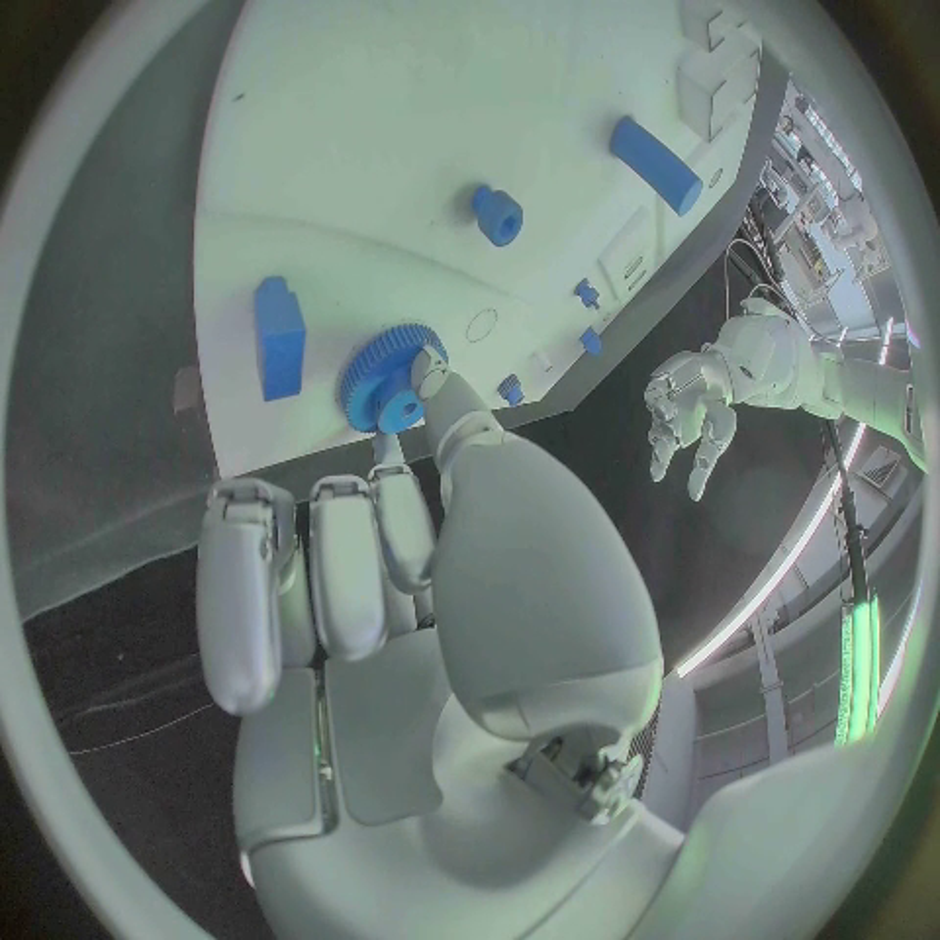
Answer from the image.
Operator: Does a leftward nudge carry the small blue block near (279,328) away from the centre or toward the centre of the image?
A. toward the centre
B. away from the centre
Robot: B.
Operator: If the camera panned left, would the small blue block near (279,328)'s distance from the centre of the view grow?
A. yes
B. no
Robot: B.
